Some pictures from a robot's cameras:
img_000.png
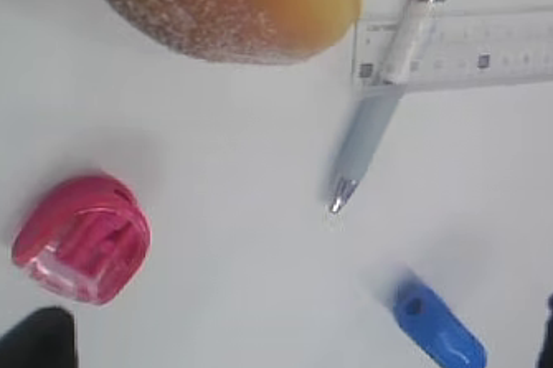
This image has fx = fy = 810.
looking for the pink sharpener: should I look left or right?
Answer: Left.
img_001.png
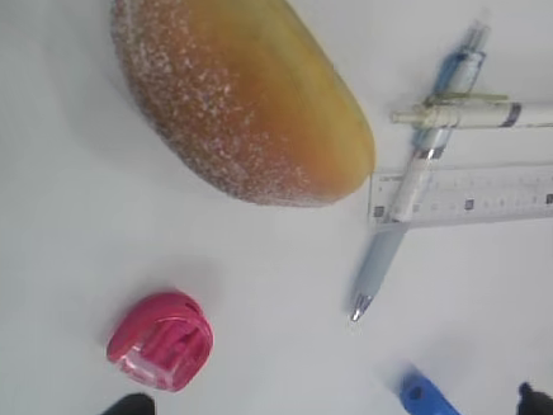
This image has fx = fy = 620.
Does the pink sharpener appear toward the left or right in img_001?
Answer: Left.
